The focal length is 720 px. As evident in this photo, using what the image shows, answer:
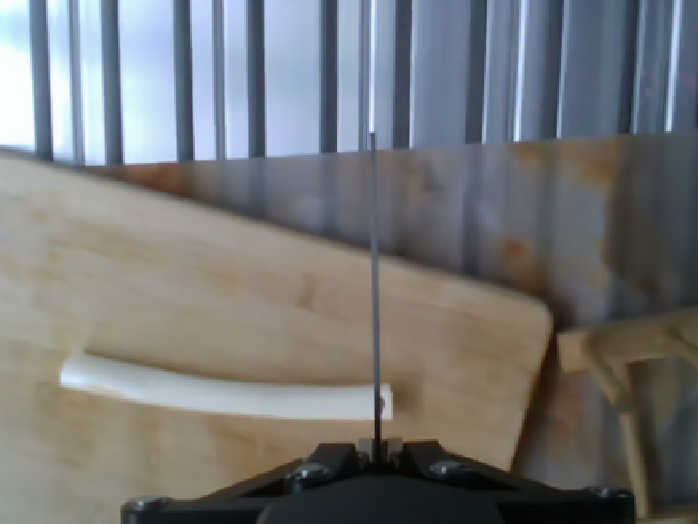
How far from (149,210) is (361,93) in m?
0.13

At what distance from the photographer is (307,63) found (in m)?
0.39

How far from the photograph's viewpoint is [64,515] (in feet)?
1.40

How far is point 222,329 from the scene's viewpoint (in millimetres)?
399

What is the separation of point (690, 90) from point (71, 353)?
1.193ft

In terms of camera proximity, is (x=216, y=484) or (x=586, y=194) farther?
(x=216, y=484)

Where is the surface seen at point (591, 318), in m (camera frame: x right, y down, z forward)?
(0.134, 0.031, 0.392)

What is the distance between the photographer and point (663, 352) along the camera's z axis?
37.7 centimetres

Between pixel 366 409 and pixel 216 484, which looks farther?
pixel 216 484

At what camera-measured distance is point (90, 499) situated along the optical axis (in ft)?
1.39

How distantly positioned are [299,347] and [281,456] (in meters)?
0.06

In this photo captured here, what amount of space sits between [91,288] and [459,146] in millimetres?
214

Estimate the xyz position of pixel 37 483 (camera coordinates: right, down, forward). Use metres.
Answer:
(-0.176, 0.125, 0.424)

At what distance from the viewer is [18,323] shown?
16.20 inches

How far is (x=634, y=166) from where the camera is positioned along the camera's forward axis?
37.8 centimetres

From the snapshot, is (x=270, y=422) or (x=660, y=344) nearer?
(x=660, y=344)

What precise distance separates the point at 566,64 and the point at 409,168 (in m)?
0.10

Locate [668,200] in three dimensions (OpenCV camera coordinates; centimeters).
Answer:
(17.2, -3.3, 37.9)

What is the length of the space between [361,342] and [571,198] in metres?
0.14

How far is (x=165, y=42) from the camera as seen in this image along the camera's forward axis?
39.7 centimetres

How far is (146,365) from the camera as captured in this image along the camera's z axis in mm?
407
